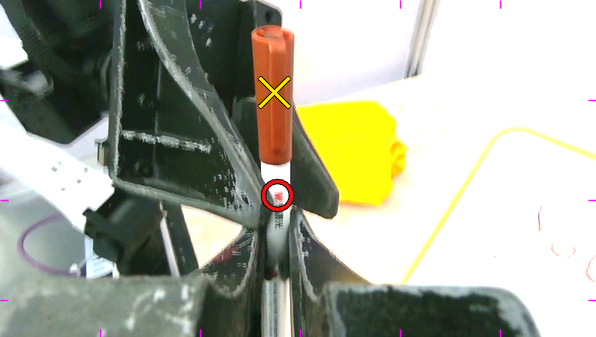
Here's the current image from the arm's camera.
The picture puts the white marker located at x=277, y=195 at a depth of 115mm.
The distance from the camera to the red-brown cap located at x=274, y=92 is 96mm.
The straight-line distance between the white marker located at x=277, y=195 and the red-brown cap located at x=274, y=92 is 37mm.
